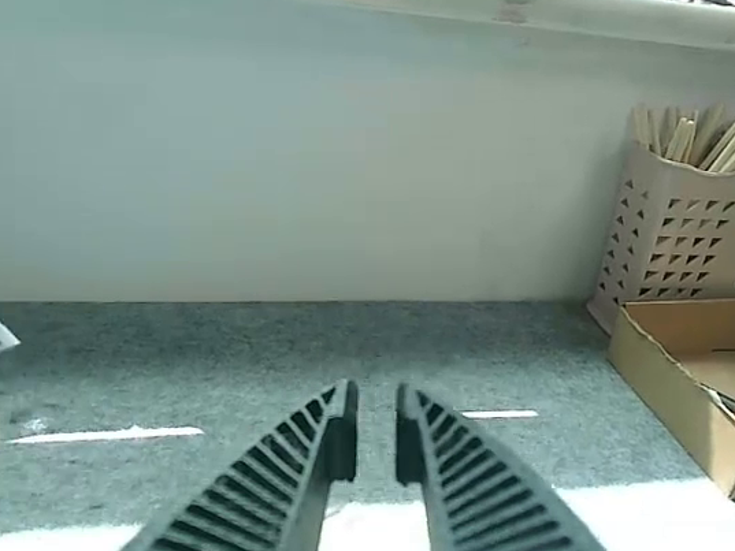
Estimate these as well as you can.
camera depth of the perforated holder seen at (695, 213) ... 46.7 cm.
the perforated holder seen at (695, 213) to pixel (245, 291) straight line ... 36.9 cm.
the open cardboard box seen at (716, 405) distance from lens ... 37.4 cm.
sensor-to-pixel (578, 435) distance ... 41.0 cm.
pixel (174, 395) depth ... 41.8 cm.
